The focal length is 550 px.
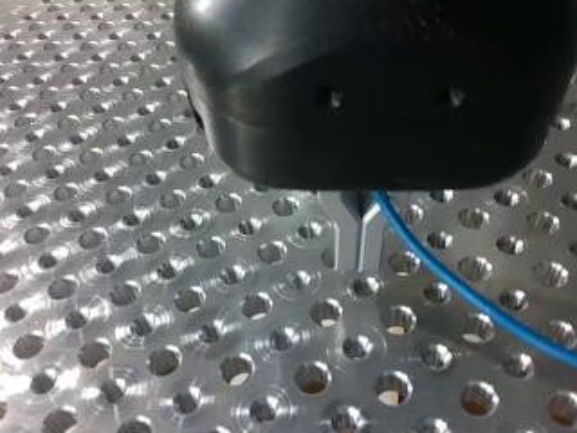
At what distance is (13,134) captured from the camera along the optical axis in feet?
0.756

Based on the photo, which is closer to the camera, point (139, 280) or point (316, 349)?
point (316, 349)

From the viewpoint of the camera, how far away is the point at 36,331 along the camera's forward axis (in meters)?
0.160

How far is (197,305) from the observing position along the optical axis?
0.527 feet

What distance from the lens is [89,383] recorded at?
0.146m

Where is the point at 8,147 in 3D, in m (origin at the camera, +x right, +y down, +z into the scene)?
(-0.111, -0.027, 0.225)

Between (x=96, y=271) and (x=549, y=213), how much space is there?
0.463 feet

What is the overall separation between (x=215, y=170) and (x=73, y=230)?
2.03 inches

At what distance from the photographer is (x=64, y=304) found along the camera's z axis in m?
0.166

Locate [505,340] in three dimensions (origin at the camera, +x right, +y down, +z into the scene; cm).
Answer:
(5.6, 3.2, 13.9)

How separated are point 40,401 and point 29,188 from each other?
89 mm

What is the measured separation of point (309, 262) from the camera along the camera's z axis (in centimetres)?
16.5

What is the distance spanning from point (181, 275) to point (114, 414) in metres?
0.044

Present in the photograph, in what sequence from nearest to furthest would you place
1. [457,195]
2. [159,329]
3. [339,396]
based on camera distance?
1. [339,396]
2. [159,329]
3. [457,195]

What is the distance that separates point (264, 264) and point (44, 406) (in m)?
0.069

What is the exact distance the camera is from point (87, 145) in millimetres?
219

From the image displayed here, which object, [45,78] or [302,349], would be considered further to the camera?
[45,78]

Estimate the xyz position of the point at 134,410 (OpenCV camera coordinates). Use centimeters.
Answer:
(-3.9, 4.9, 13.9)

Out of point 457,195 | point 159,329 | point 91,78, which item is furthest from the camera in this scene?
point 91,78

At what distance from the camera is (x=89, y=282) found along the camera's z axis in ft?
0.559

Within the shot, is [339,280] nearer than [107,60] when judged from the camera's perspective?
Yes

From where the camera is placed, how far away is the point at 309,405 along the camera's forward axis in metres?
0.134

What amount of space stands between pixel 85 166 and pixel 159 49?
8.5 cm
